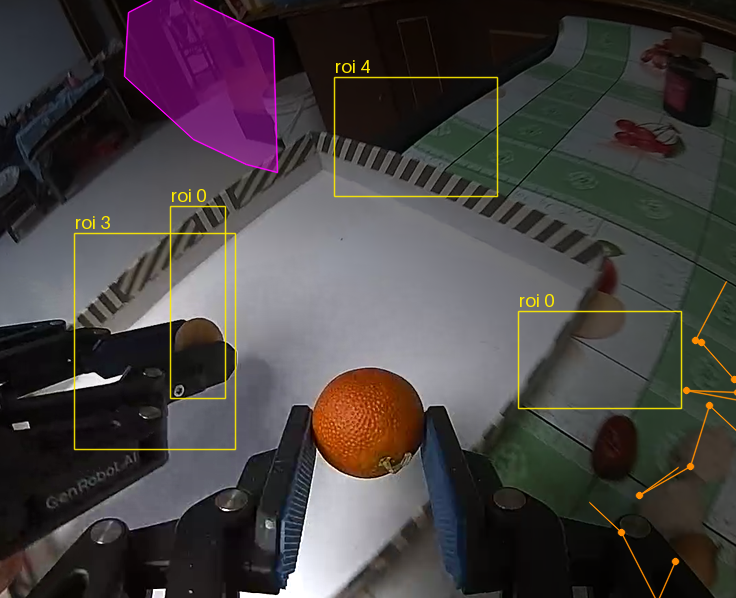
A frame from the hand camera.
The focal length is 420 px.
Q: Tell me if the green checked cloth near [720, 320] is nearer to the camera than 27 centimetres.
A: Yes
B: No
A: A: Yes
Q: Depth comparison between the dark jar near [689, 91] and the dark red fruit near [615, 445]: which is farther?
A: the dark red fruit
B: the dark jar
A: B: the dark jar
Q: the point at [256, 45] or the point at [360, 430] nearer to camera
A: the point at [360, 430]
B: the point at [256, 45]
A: A: the point at [360, 430]
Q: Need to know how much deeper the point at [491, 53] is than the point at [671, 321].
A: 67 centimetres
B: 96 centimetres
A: B: 96 centimetres
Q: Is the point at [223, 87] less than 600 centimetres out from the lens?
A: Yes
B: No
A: A: Yes
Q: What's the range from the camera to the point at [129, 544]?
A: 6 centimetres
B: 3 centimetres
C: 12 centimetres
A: A: 6 centimetres
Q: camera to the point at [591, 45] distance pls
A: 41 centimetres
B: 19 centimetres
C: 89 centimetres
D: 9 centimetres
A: A: 41 centimetres
